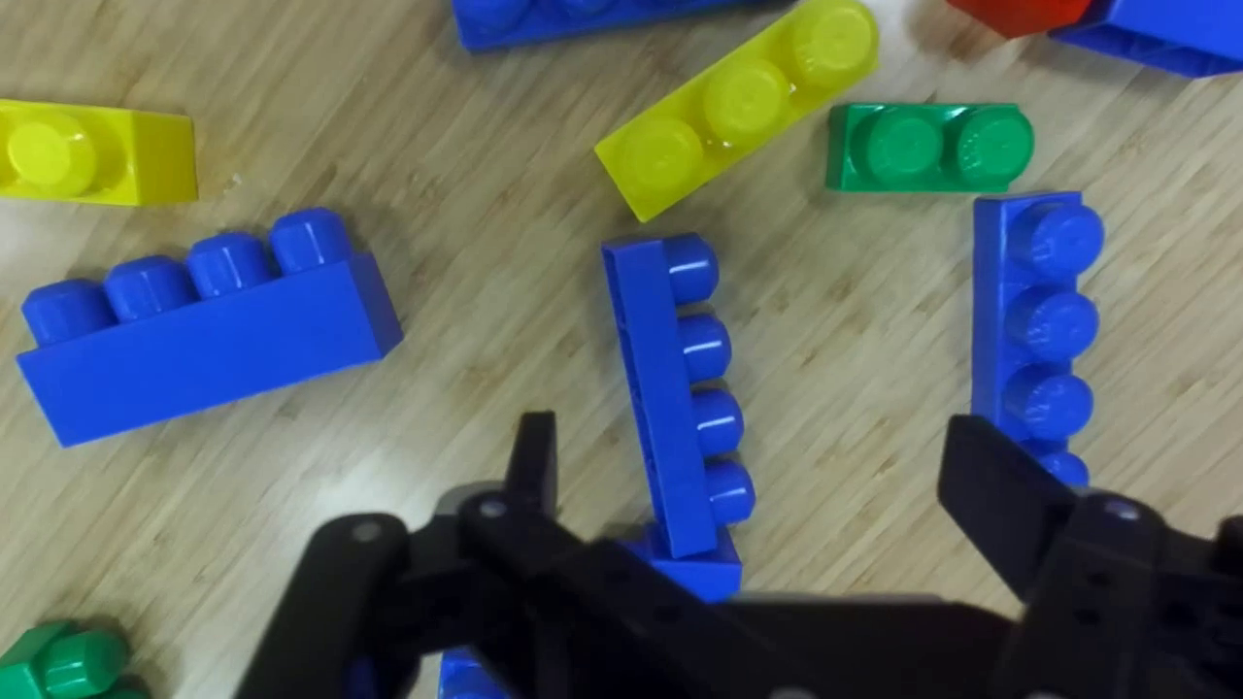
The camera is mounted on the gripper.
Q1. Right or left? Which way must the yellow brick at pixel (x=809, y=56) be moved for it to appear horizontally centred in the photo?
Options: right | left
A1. left

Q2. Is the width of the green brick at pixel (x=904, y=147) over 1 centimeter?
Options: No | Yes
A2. Yes

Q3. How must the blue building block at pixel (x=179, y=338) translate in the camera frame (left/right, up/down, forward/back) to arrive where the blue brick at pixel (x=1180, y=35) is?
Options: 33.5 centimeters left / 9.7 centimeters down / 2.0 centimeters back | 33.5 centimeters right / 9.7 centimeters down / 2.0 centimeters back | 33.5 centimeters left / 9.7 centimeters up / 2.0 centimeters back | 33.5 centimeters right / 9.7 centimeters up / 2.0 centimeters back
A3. 33.5 centimeters right / 9.7 centimeters up / 2.0 centimeters back

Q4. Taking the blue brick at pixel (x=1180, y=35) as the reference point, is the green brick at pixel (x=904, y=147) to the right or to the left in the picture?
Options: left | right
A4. left

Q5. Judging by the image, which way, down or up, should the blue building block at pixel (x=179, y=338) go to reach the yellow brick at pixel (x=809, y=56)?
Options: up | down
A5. up

